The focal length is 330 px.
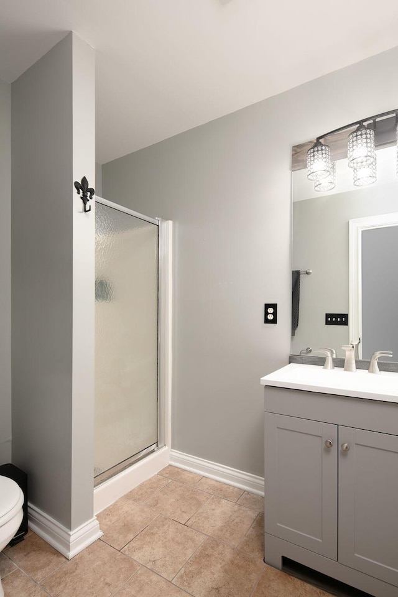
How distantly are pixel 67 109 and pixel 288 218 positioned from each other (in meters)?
1.30

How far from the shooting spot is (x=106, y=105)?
6.95 feet

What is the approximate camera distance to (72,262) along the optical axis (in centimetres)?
156

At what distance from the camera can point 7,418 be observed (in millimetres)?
1915

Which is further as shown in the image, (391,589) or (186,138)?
(186,138)

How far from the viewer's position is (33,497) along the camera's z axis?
5.74 ft

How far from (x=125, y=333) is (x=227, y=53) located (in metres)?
1.66

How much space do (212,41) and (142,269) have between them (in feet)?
4.32

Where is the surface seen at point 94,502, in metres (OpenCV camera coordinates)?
(-0.58, 1.13, 1.82)

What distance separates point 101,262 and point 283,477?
4.76ft

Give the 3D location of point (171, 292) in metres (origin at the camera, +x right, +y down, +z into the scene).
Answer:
(-0.21, -0.04, 2.45)

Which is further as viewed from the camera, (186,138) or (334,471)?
(186,138)

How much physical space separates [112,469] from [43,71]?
2.25 m

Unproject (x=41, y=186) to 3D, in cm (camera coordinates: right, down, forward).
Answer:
(-82, -58, 173)

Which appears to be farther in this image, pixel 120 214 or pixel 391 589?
pixel 120 214

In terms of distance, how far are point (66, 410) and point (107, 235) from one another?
39.1 inches

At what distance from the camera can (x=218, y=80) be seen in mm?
1893

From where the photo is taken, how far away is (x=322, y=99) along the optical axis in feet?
6.11

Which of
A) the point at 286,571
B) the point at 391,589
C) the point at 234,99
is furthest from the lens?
the point at 234,99

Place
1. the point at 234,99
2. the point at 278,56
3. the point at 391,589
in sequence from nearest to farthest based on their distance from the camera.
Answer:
the point at 391,589
the point at 278,56
the point at 234,99

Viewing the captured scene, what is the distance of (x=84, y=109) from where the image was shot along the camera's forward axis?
5.31 ft

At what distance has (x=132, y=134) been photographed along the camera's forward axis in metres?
2.44

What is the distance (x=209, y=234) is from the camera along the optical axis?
7.50 feet
